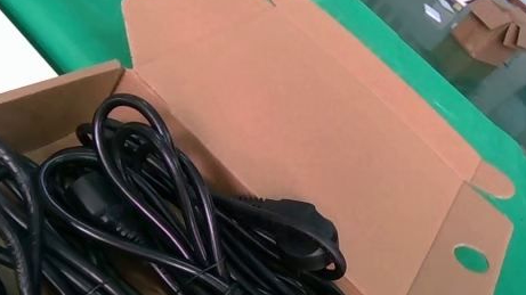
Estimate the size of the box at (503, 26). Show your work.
Real span ≈ 47.0 cm
Edge pixels: (480, 59), (517, 8)
Span in the image = √((517 - 480)² + (59 - 8)²) = 63 px
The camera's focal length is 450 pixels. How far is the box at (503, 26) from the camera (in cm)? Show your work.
Depth = focal length × real span / span in the image = 450 × 47.0 / 63 = 335.7 cm
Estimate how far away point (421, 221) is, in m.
0.314
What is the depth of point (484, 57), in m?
3.378
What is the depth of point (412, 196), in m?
0.325
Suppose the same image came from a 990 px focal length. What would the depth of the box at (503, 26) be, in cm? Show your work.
Depth = focal length × real span / span in the image = 990 × 47.0 / 63 = 738.6 cm
